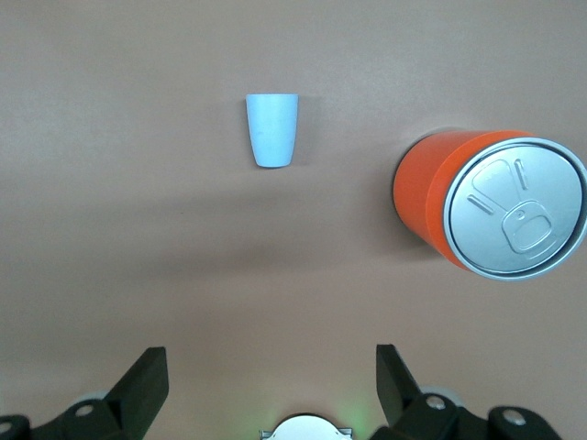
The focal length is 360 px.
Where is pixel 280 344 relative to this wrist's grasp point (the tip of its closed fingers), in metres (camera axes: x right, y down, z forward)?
(-0.019, 0.171, 0.503)

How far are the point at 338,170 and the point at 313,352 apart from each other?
345 mm

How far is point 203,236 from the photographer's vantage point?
61.9 cm

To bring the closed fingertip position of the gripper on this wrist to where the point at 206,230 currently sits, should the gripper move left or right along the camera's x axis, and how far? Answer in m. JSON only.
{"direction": "left", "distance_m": 0.144}

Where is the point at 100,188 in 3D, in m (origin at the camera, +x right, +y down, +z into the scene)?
(-0.334, -0.057, 0.602)

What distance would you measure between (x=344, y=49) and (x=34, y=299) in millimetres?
705

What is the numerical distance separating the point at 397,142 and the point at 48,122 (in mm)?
572

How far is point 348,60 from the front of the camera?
0.54 meters

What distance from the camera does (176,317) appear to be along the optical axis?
65.9cm

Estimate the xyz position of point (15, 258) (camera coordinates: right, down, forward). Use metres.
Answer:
(-0.508, 0.066, 0.636)

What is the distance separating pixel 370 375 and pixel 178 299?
39.0cm

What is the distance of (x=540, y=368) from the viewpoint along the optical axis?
2.173 ft

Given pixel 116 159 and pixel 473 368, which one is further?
pixel 473 368

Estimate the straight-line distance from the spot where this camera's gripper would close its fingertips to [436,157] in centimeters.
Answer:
37.2

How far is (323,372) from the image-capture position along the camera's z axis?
0.68 meters

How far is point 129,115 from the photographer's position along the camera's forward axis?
57.2 cm

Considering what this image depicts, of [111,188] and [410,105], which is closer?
[410,105]

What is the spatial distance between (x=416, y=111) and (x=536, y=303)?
0.41m

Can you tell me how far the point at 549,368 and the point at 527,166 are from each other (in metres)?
0.49

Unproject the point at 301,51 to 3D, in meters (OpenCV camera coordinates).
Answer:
(0.008, -0.261, 0.543)

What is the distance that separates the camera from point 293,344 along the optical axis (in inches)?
26.22

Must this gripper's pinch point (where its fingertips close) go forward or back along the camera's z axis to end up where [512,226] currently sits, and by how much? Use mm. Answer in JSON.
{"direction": "forward", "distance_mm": 238}

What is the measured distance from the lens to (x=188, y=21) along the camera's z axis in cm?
53.6

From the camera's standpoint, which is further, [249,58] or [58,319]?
[58,319]

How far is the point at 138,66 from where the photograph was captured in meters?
0.55
